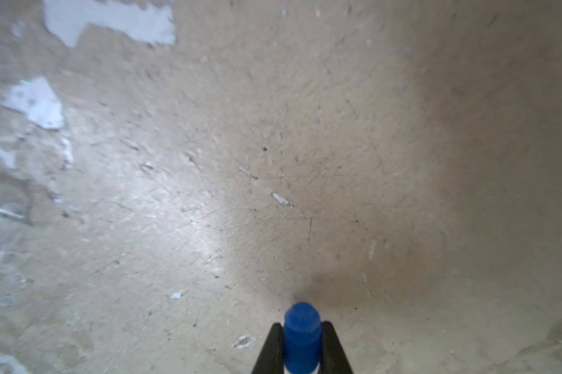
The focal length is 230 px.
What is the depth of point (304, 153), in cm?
8.1
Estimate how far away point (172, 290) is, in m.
0.097
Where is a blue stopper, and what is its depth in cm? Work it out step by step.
Location: (301, 338)
Edges: (284, 339), (321, 339)
Apparent size = 321 − 284 = 37 px
Physical size ≈ 1.3 cm
Depth = focal length × physical size ÷ apparent size = 230 × 1.3 ÷ 37 = 8.1 cm
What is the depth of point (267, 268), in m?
0.097
